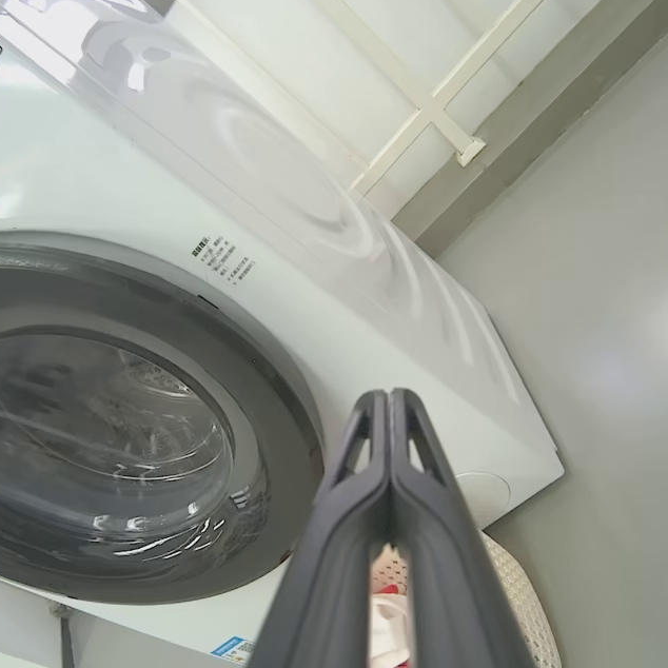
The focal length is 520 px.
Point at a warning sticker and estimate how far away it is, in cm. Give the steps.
Position in the image: (216, 252)
Edge pixels: (200, 239), (246, 276)
Size in pixels = sqrt((246 - 200)^2 + (276 - 239)^2) = 59 px
True size: about 4.8 cm
Depth = focal length * true size / size in pixels = 520 * 4.8 / 59 = 42.3 cm
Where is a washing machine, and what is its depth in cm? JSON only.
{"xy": [61, 310], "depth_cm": 42.4}
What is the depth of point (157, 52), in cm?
54.6
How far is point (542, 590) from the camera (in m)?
0.550
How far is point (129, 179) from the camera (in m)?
0.399
